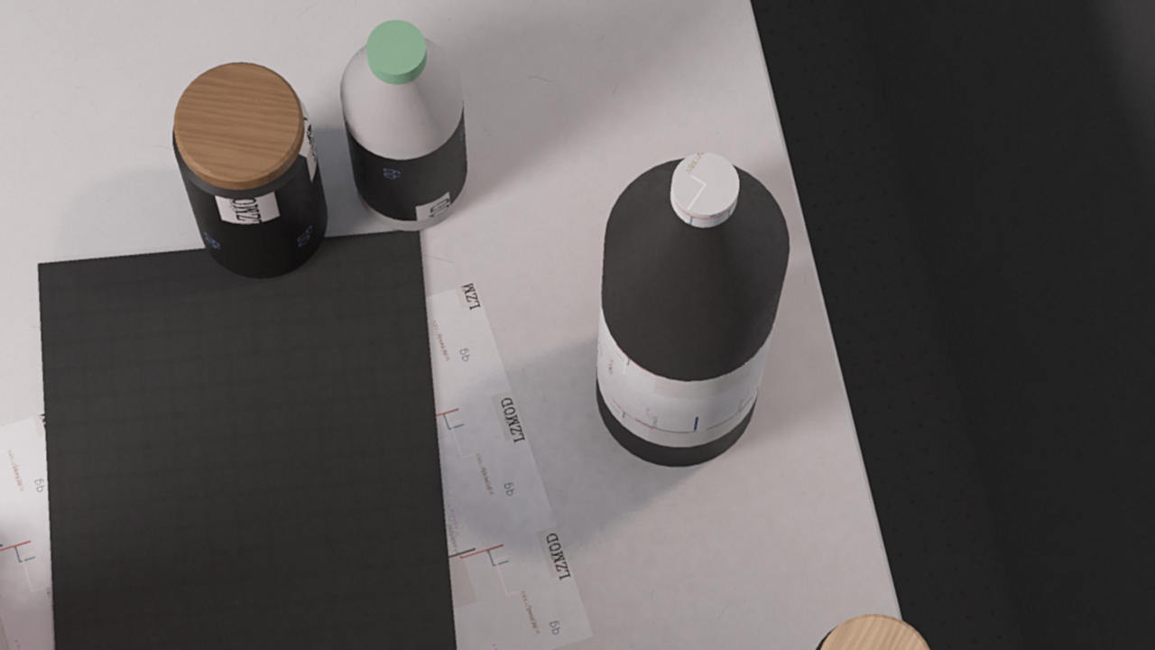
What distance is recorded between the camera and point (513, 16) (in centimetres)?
168.0

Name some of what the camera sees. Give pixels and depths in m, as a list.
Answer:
- bottle (688, 308): 1.366 m

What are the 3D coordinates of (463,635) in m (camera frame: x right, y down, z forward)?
(-0.061, 0.165, 1.565)

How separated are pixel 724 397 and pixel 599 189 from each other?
20.4 cm

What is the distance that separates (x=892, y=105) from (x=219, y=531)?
3.916 ft

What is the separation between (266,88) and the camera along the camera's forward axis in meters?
1.502

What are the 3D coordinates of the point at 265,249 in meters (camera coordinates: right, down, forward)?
(-0.167, -0.040, 1.576)

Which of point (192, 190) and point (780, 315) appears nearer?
point (192, 190)

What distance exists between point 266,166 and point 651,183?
22.6cm

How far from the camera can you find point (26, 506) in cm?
158.5

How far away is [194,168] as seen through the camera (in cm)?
149.2

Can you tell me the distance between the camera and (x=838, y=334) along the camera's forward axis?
2595 mm

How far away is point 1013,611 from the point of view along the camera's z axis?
2.517m

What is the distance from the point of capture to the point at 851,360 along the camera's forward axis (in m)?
2.588

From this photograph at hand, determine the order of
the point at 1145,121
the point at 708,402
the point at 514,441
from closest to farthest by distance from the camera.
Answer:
the point at 708,402, the point at 514,441, the point at 1145,121

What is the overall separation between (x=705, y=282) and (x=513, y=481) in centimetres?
27.7

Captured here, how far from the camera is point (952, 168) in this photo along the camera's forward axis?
243.2 cm
